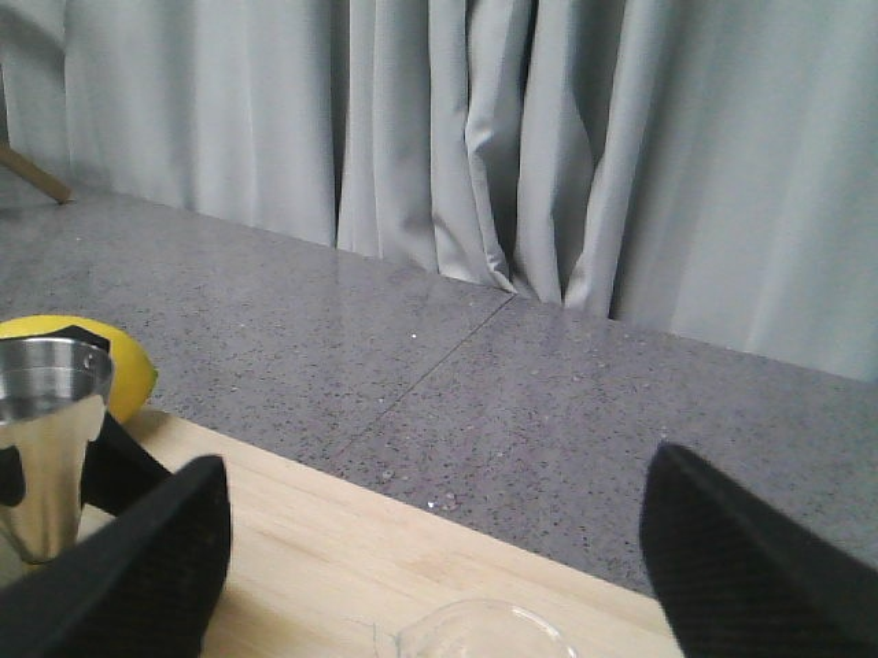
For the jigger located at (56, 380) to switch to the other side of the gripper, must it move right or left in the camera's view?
Right.

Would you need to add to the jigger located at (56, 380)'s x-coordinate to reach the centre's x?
Yes.

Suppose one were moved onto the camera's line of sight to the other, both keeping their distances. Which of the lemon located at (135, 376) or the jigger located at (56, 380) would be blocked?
The lemon.

